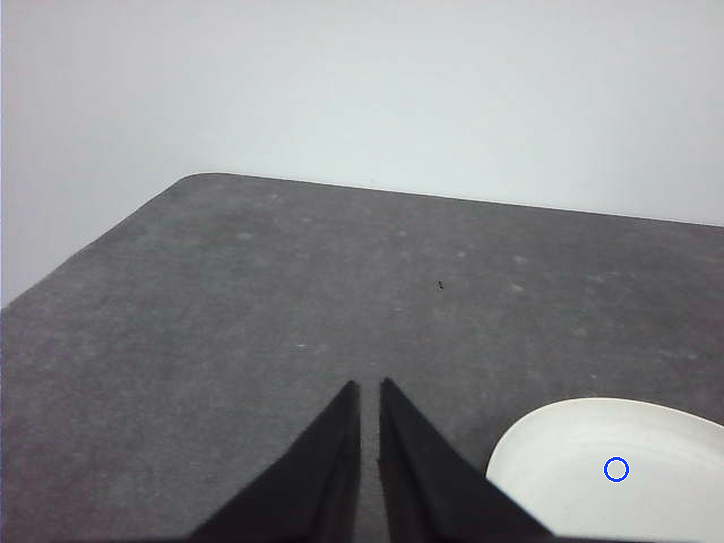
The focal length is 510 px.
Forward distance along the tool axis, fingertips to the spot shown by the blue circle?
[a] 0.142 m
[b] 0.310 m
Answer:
a
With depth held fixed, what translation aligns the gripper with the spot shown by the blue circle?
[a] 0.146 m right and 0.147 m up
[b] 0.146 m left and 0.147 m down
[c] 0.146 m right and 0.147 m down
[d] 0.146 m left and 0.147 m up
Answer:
c
